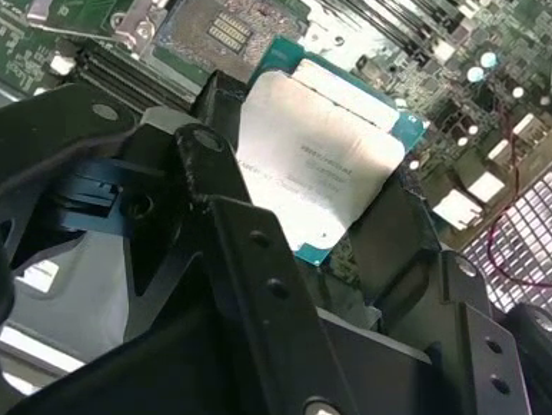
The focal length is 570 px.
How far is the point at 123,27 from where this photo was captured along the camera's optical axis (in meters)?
0.271

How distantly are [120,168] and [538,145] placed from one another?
10.05 inches

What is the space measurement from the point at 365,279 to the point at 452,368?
0.055 meters

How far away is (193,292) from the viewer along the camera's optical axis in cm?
9.2

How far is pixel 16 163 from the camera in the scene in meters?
0.083

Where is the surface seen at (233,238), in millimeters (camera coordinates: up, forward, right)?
(-5, 86, -6)

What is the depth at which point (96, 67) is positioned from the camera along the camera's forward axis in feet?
0.938

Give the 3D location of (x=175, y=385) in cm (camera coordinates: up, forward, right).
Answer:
(-2.2, 7.1, -1.2)

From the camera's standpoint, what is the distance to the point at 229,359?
0.076 m

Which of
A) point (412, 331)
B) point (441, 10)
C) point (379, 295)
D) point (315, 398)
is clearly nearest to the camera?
point (315, 398)

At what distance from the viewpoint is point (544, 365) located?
0.354 ft

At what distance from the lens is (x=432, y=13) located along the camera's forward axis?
0.893ft

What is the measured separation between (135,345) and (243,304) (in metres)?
0.015

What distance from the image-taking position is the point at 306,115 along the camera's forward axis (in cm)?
13.9

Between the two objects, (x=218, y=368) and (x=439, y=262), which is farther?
(x=439, y=262)

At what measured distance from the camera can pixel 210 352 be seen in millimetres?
78

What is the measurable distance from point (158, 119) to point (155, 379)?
0.068 metres

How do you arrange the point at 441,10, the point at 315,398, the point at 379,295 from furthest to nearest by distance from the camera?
1. the point at 441,10
2. the point at 379,295
3. the point at 315,398

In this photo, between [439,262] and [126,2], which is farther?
[126,2]

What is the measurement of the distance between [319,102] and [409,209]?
0.112 ft

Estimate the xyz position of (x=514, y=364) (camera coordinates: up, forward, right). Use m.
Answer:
(-0.026, 0.096, 0.040)

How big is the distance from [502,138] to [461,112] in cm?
2.5

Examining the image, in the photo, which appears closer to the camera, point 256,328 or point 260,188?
point 256,328
